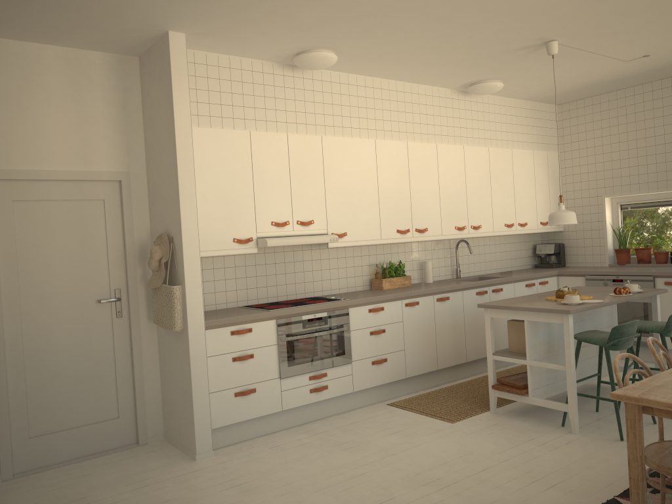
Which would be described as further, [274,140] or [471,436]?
[274,140]

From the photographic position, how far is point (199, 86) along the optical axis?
4.32 meters

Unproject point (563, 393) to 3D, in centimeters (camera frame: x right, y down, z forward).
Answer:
(195, 125, 499)

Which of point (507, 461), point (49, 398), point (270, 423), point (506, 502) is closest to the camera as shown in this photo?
point (506, 502)

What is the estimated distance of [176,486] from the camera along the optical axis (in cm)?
353

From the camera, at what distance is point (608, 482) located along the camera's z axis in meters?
3.23

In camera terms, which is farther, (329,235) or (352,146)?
(352,146)

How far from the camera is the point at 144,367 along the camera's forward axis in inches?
171

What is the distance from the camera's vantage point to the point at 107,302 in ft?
13.9

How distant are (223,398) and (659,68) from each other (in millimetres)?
5078

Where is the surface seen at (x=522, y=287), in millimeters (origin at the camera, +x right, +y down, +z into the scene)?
(1989, 419, 6198)

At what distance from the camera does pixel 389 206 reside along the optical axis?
5.40m

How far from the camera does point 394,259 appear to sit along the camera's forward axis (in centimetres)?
586

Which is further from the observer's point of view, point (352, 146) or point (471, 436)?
point (352, 146)

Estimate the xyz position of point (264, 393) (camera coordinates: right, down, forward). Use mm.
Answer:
(-528, 1080, 4313)

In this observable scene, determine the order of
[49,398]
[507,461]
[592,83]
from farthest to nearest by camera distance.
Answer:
1. [592,83]
2. [49,398]
3. [507,461]

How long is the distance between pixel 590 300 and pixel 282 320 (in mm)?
2307

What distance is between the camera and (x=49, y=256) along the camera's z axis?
4.01 meters

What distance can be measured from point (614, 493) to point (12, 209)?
4.04 m

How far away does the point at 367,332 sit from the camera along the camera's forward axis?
4.91 m

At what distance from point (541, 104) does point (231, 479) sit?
5470 mm

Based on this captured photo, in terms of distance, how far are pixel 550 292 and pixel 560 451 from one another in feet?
5.46

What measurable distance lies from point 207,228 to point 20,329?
141cm
